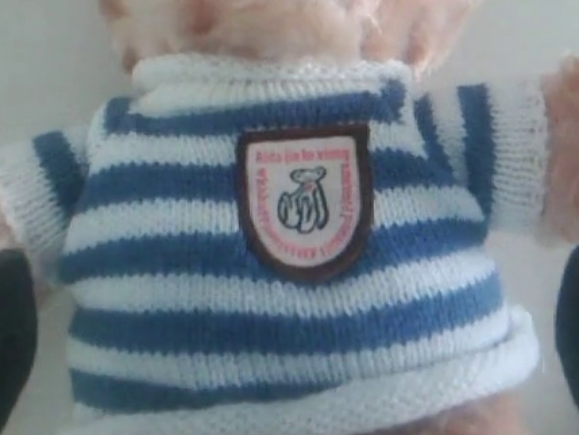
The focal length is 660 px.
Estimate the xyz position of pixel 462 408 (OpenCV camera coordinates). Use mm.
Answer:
(38, 41, 151)

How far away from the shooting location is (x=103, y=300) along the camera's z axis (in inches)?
6.27

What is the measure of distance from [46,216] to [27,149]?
2.0 centimetres

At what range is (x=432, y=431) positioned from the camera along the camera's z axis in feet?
0.49

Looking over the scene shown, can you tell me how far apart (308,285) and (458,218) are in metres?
0.04

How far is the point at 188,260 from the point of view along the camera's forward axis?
15.4cm

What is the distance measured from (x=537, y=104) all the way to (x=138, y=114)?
0.10 metres

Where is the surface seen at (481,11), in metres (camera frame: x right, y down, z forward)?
(0.076, -0.081, 0.255)

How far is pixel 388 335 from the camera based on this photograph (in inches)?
5.96

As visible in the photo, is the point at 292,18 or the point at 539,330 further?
the point at 539,330

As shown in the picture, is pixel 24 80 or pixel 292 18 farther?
pixel 24 80

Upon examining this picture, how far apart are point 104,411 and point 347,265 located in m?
0.07

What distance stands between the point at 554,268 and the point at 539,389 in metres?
0.04

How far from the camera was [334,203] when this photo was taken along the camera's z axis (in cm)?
15.7

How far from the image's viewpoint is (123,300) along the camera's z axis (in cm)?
15.6

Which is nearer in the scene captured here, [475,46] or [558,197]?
[558,197]

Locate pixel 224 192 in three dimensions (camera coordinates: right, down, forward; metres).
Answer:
(-0.015, -0.006, 0.158)

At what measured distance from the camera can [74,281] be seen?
0.17 meters

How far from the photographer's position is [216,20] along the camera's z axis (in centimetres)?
15.8

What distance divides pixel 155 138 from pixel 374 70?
0.190 ft

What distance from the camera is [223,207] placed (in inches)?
6.18
